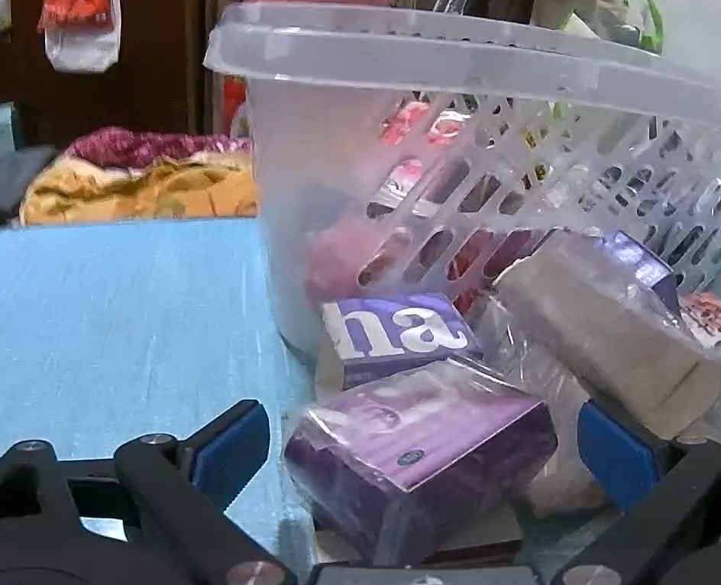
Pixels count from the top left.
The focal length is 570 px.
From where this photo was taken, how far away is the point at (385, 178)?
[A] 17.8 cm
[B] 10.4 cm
A

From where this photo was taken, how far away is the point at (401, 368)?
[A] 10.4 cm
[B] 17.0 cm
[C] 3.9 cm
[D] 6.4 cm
B

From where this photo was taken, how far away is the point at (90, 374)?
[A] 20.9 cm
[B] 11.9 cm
A

